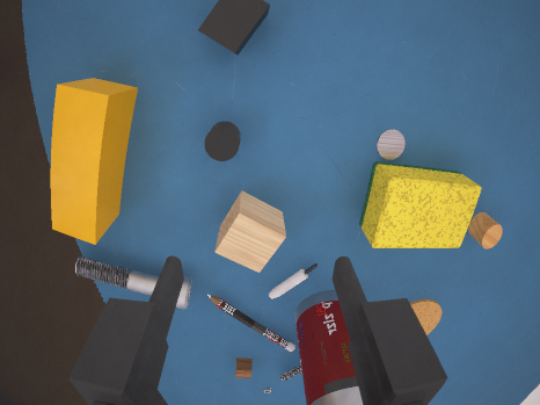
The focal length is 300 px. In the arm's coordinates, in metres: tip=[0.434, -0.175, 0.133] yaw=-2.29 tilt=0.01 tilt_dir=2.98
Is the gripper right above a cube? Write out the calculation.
Cube: at (250, 232)
Going straight down, the gripper lands at: (257, 172)
Gap right in the image ≈ -0.004 m
Gap up in the image ≈ -0.030 m
Image right, in the arm's axes = (cos(yaw), sin(yaw)) = (cos(-2.29), sin(-2.29)) = (-0.659, -0.752)
Image up, in the arm's axes = (-sin(yaw), cos(yaw)) = (0.752, -0.659)
Move = gap right · image right + gap up · image up = -0.004 · (-0.659, -0.752) + (-0.030) · (0.752, -0.659) = (-0.020, 0.023) m
Target = tip + move = (0.434, -0.175) + (-0.020, 0.023) = (0.414, -0.152) m
Distance to move = √((-0.020)² + 0.023²) = 0.030 m
Lined up (within 0.02 m)? 0.030 ≥ 0.02, so no
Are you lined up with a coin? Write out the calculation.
Coin: at (391, 144)
Going straight down, the gripper lands at: (257, 172)
Gap right in the image ≈ 0.105 m
Gap up in the image ≈ 0.026 m
Image right, in the arm's axes = (cos(yaw), sin(yaw)) = (cos(-2.29), sin(-2.29)) = (-0.659, -0.752)
Image up, in the arm's axes = (-sin(yaw), cos(yaw)) = (0.752, -0.659)
Move = gap right · image right + gap up · image up = 0.105 · (-0.659, -0.752) + 0.026 · (0.752, -0.659) = (-0.050, -0.096) m
Target = tip + move = (0.434, -0.175) + (-0.050, -0.096) = (0.384, -0.271) m
Distance to move = √((-0.050)² + (-0.096)²) = 0.108 m
Lined up (within 0.02 m)? 0.108 ≥ 0.02, so no
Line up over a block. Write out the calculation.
Block: at (234, 19)
Going straight down, the gripper lands at: (257, 172)
Gap right in the image ≈ -0.013 m
Gap up in the image ≈ 0.109 m
Image right, in the arm's axes = (cos(yaw), sin(yaw)) = (cos(-2.29), sin(-2.29)) = (-0.659, -0.752)
Image up, in the arm's axes = (-sin(yaw), cos(yaw)) = (0.752, -0.659)
Move = gap right · image right + gap up · image up = -0.013 · (-0.659, -0.752) + 0.109 · (0.752, -0.659) = (0.091, -0.062) m
Target = tip + move = (0.434, -0.175) + (0.091, -0.062) = (0.525, -0.237) m
Distance to move = √(0.091² + (-0.062)²) = 0.110 m
Already lined up (within 0.02 m)? 0.110 ≥ 0.02, so no
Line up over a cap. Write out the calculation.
Cap: at (223, 140)
Going straight down, the gripper lands at: (257, 172)
Gap right in the image ≈ -0.023 m
Gap up in the image ≈ 0.031 m
Image right, in the arm's axes = (cos(yaw), sin(yaw)) = (cos(-2.29), sin(-2.29)) = (-0.659, -0.752)
Image up, in the arm's axes = (-sin(yaw), cos(yaw)) = (0.752, -0.659)
Move = gap right · image right + gap up · image up = -0.023 · (-0.659, -0.752) + 0.031 · (0.752, -0.659) = (0.038, -0.003) m
Target = tip + move = (0.434, -0.175) + (0.038, -0.003) = (0.472, -0.178) m
Distance to move = √(0.038² + (-0.003)²) = 0.038 m
Already lined up (within 0.02 m)? 0.038 ≥ 0.02, so no
